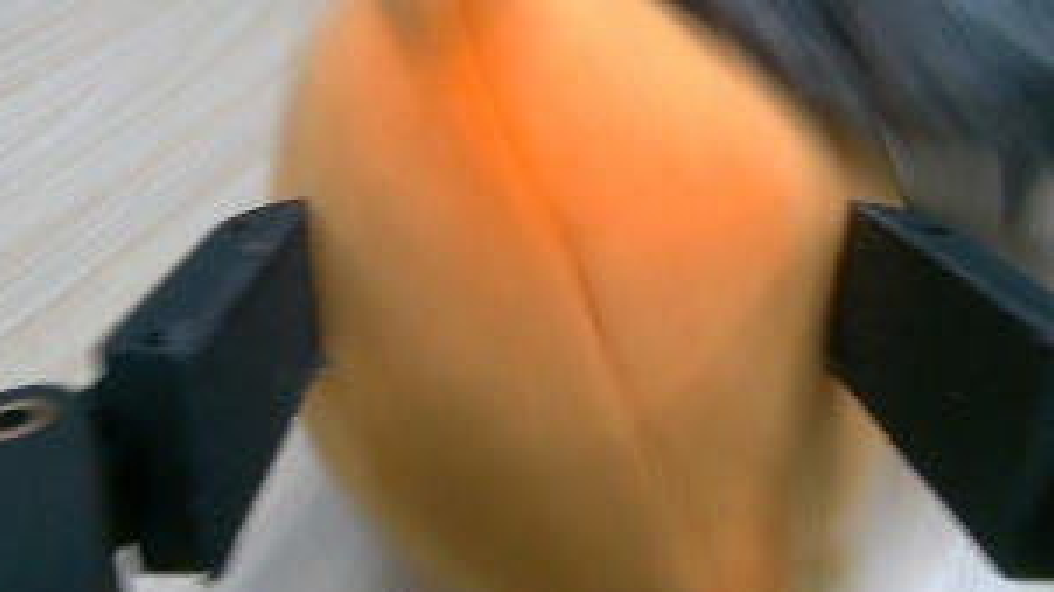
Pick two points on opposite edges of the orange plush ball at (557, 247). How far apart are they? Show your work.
Real size ≈ 6.4 cm
Opposite edges: (312, 230), (832, 268)
Size in the image = √((832 − 312)² + (268 − 230)²) = 521 px
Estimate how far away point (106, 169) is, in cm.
26.3
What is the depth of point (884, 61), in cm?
12.0
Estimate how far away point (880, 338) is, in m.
0.088
